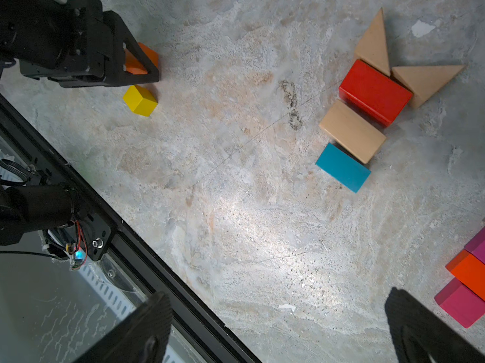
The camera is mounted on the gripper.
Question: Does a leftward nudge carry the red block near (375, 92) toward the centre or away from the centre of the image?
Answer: toward the centre

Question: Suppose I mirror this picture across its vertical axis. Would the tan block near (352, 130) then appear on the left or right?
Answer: left

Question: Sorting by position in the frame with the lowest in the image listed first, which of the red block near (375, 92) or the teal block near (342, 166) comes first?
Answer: the teal block

